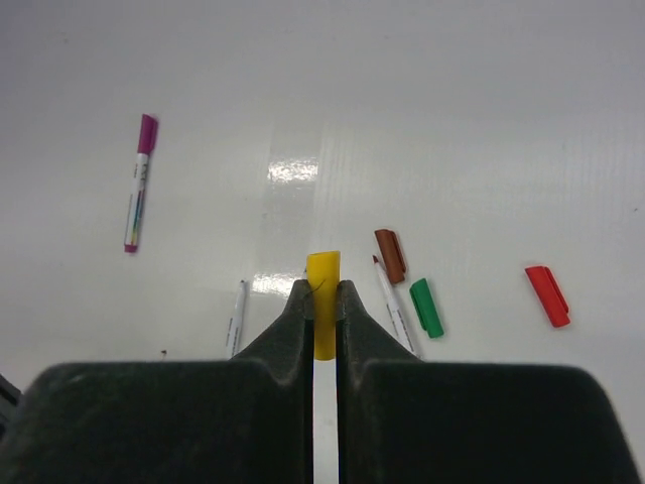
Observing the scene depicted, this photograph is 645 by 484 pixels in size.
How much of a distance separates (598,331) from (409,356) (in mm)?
230

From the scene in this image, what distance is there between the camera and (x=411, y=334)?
0.946 feet

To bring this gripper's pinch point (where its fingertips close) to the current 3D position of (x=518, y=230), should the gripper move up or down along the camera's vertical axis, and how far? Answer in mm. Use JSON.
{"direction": "up", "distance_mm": 28}

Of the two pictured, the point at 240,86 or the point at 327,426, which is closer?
the point at 327,426

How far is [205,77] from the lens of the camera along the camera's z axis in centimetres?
39.0

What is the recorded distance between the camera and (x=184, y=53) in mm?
403

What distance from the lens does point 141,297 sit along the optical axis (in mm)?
378

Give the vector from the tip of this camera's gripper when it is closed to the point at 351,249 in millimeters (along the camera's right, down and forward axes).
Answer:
(18, -14, 164)

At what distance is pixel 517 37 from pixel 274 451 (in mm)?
338

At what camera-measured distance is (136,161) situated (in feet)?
1.324

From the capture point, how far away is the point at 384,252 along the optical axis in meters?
0.296

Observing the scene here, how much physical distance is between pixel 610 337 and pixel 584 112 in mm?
152

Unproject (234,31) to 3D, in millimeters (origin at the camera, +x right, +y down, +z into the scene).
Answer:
(-93, -212, 385)

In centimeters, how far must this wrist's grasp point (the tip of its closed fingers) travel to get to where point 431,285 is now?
15.9

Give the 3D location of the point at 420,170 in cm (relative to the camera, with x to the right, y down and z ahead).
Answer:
(7.0, -5.9, 30.4)

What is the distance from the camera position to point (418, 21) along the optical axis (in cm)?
32.1

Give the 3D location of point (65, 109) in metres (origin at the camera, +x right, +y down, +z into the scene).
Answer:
(-0.307, -0.160, 0.454)

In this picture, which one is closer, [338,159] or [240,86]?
[338,159]

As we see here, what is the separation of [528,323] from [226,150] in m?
0.289

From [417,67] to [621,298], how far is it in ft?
0.728

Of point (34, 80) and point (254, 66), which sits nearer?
point (254, 66)

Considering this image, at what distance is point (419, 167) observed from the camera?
304 millimetres

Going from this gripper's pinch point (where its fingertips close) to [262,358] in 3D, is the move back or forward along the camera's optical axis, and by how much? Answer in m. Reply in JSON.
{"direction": "back", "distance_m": 0.072}

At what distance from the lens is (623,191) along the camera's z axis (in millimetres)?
256

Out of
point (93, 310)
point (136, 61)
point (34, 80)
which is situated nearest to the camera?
point (93, 310)

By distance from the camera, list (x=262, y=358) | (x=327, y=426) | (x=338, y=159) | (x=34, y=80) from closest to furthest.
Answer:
(x=262, y=358) → (x=327, y=426) → (x=338, y=159) → (x=34, y=80)

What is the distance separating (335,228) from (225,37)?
0.755 feet
